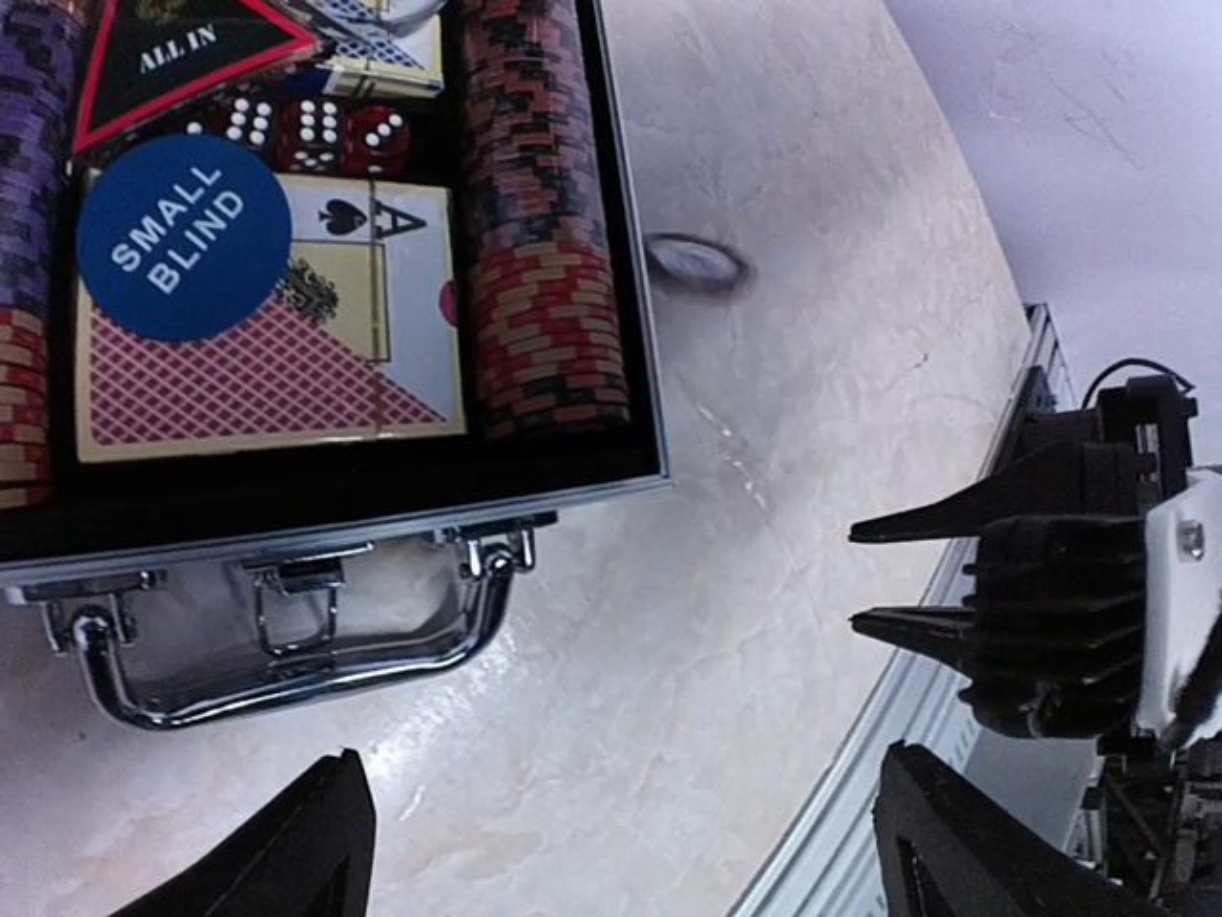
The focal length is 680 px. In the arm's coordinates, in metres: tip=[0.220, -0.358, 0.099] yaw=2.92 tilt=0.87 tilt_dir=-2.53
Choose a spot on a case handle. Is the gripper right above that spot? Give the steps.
Case handle: at (319, 669)
Spot straight below the gripper: (403, 697)
Offset right in the image ≈ -0.025 m
Offset up in the image ≈ 0.010 m
Image right, in the arm's axes = (cos(yaw), sin(yaw)) = (cos(2.92), sin(2.92)) = (-0.976, 0.220)
Image up, in the arm's axes = (-sin(yaw), cos(yaw)) = (-0.220, -0.976)
Move = offset right * image right + offset up * image up = -0.025 * (-0.976, 0.220) + 0.010 * (-0.220, -0.976) = (0.022, -0.015) m
New position = tip + move = (0.220, -0.358) + (0.022, -0.015) = (0.242, -0.373) m
Length of the move = sqrt(0.022^2 + (-0.015)^2) = 0.027 m
Lined up (within 0.02 m)? 0.027 >= 0.02, so no
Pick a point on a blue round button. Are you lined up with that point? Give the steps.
Blue round button: at (184, 230)
Spot straight below the gripper: (403, 697)
Offset right in the image ≈ -0.066 m
Offset up in the image ≈ 0.103 m
Image right, in the arm's axes = (cos(yaw), sin(yaw)) = (cos(2.92), sin(2.92)) = (-0.976, 0.220)
Image up, in the arm's axes = (-sin(yaw), cos(yaw)) = (-0.220, -0.976)
Move = offset right * image right + offset up * image up = -0.066 * (-0.976, 0.220) + 0.103 * (-0.220, -0.976) = (0.042, -0.115) m
New position = tip + move = (0.220, -0.358) + (0.042, -0.115) = (0.262, -0.473) m
Length of the move = sqrt(0.042^2 + (-0.115)^2) = 0.122 m
Lined up (within 0.02 m)? 0.122 >= 0.02, so no
